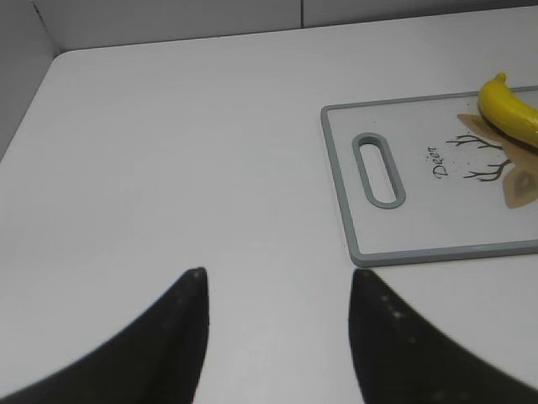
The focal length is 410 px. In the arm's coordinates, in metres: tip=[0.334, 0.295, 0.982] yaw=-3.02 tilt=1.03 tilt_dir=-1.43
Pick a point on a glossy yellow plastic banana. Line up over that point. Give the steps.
Glossy yellow plastic banana: pixel (514, 117)
Going straight down, the gripper lands: below the image
Error right in the image ~ 0.248 m
Error up in the image ~ 0.288 m
Image right, in the arm's axes = (cos(yaw), sin(yaw)) = (cos(-3.02), sin(-3.02)) = (-0.993, -0.121)
Image up, in the arm's axes = (-sin(yaw), cos(yaw)) = (0.121, -0.993)
Move = error right * image right + error up * image up = 0.248 * (-0.993, -0.121) + 0.288 * (0.121, -0.993) = (-0.211, -0.316) m
Goal = tip + move = (0.334, 0.295) + (-0.211, -0.316) = (0.123, -0.021) m
Distance to move = sqrt((-0.211)**2 + (-0.316)**2) = 0.380 m
Lined up already (within 0.02 m)? 0.380 >= 0.02, so no
